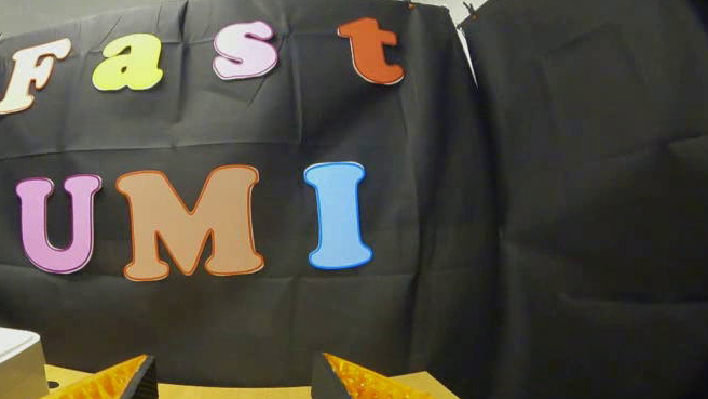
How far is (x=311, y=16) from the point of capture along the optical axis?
1.056 m

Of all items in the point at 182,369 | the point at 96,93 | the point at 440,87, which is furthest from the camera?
the point at 440,87

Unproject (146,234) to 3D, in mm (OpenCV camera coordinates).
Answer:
(-482, 87, 724)

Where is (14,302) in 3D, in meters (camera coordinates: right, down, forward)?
(-0.869, 0.302, 0.571)

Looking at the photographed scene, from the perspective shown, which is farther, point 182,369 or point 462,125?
point 462,125

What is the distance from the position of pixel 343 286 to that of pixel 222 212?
0.350m

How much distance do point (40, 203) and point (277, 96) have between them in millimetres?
730

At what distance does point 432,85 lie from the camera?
1049 mm

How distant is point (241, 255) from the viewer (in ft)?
2.554

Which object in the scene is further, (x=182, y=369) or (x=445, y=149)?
(x=445, y=149)

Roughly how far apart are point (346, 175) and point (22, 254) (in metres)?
0.907

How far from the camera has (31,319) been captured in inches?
23.19

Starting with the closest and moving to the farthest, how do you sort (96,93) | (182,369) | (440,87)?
(182,369) → (96,93) → (440,87)

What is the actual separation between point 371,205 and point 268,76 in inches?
19.33

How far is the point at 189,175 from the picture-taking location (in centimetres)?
78.4

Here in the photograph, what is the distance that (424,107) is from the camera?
1013 millimetres

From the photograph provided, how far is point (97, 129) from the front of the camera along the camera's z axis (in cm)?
76.6

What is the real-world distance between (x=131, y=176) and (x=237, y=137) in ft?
0.961

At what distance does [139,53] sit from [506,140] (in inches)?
45.45

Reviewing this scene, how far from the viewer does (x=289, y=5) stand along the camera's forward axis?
105.5 cm

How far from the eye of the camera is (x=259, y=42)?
97.1 centimetres

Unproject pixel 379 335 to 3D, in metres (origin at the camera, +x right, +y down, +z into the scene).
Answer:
(0.083, 0.370, 0.824)

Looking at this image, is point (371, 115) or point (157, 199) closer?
point (157, 199)
